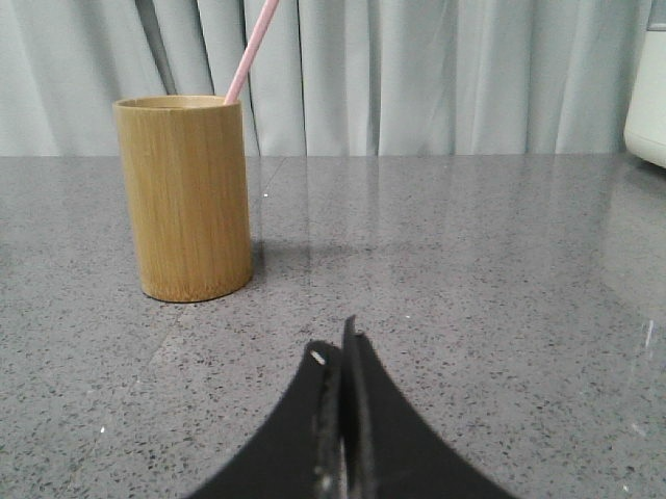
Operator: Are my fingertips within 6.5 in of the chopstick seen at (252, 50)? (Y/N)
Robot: N
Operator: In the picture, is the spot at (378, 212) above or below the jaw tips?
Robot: above
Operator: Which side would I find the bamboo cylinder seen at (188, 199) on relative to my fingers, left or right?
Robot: left
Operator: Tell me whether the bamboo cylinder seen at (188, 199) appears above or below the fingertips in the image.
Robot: above
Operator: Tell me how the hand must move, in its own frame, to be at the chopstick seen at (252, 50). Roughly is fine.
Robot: 5 cm to the left / 7 cm up / 25 cm forward
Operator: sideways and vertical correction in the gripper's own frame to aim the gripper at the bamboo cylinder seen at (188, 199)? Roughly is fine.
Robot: 9 cm to the left / 2 cm down
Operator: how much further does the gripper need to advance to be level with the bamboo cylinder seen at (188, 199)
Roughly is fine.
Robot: 21 cm
